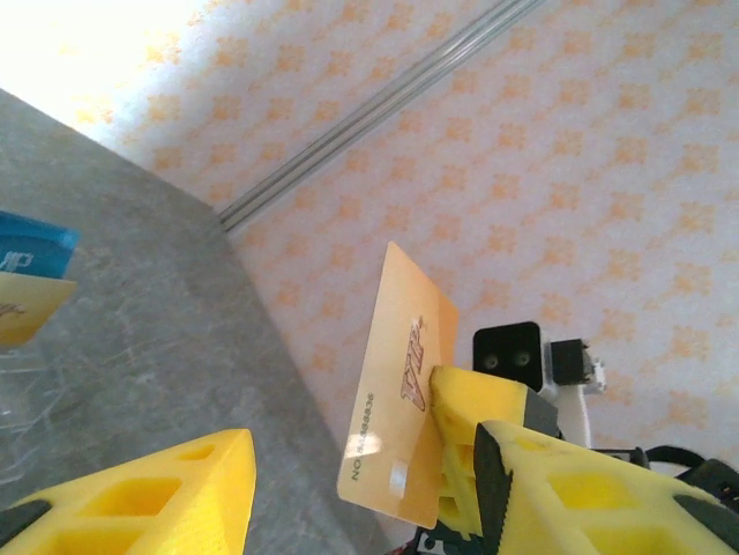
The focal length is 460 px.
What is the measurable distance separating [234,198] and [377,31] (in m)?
0.400

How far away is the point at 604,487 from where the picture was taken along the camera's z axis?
6.8 cm

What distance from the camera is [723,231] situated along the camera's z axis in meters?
0.660

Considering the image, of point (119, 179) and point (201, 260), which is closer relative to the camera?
point (119, 179)

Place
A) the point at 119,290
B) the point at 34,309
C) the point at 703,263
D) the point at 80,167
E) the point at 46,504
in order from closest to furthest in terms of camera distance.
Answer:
the point at 46,504, the point at 34,309, the point at 119,290, the point at 80,167, the point at 703,263

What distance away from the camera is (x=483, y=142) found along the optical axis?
2.630 ft

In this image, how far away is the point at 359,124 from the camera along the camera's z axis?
2.821ft

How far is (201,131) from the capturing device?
0.715m

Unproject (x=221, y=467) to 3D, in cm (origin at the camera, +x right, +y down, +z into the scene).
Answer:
(-2.3, 3.0, 7.3)

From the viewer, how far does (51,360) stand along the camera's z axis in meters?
0.351

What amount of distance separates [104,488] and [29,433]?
0.307 metres

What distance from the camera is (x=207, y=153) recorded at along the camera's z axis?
758 mm

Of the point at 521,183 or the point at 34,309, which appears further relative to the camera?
the point at 521,183

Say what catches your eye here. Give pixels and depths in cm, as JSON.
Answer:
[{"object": "gold card", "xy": [398, 382], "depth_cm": 14.8}]

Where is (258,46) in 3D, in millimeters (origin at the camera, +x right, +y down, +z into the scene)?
(-151, -331, 644)

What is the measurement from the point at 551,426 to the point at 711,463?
12.2cm

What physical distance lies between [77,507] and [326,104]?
824 millimetres

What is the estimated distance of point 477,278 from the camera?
2.483 ft
